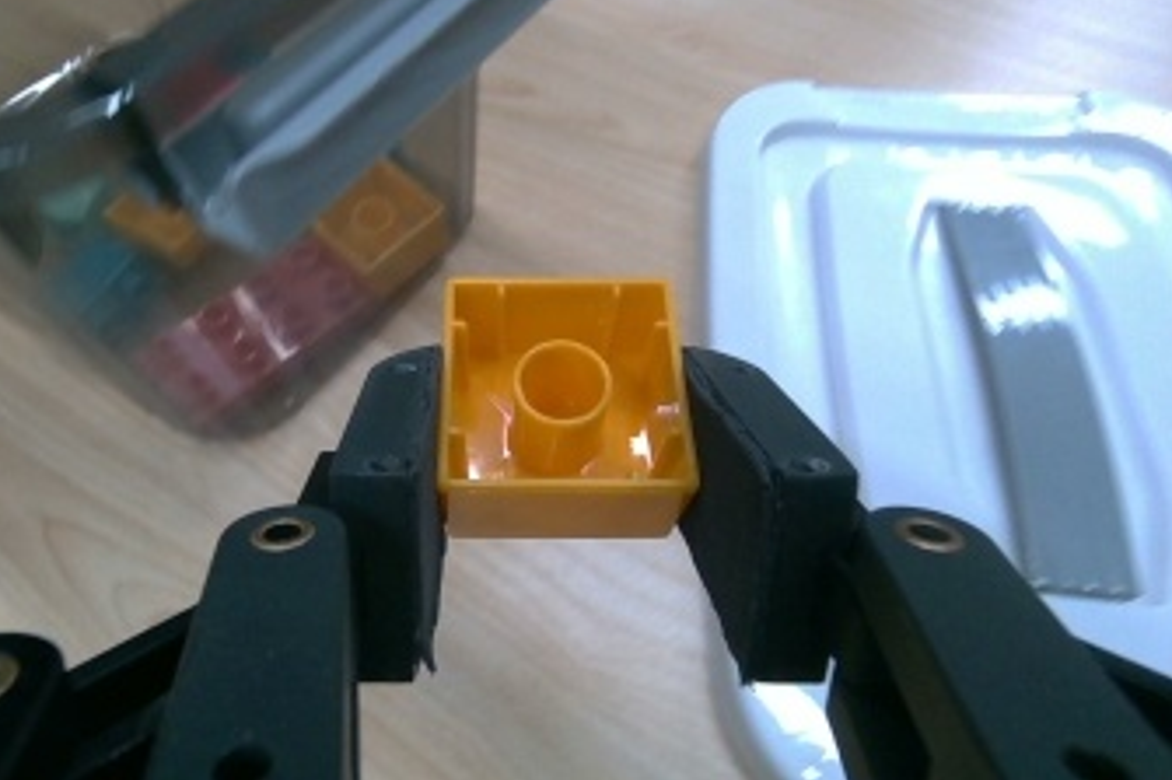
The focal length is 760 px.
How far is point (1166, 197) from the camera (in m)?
0.246
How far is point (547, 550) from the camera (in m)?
0.200
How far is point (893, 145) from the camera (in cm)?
26.3
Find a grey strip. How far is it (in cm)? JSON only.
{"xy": [1065, 494], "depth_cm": 19.1}
